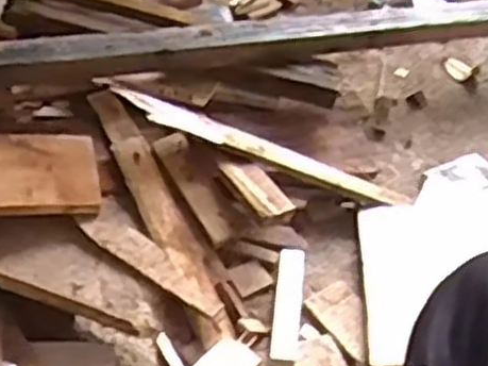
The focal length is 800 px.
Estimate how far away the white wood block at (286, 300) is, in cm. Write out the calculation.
Edges: (293, 249), (282, 365)
Real size ≈ 14.6 cm
Size in the image = √((293 - 282)² + (365 - 249)²) = 117 px
Depth = focal length × real size / size in the image = 800 × 14.6 / 117 = 99.8 cm
